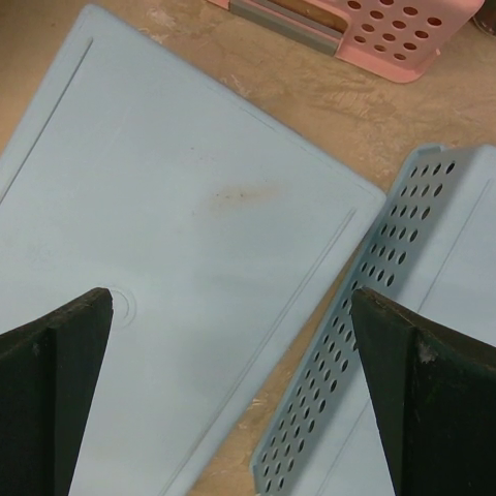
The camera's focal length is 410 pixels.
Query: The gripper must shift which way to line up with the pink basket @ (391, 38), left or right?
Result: Pretty sure it's right.
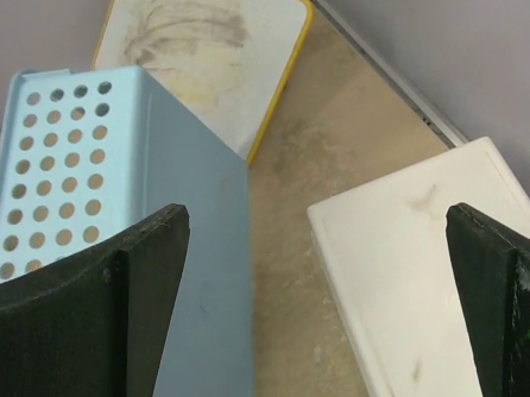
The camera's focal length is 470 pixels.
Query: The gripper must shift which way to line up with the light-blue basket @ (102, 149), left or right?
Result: Pretty sure it's left.
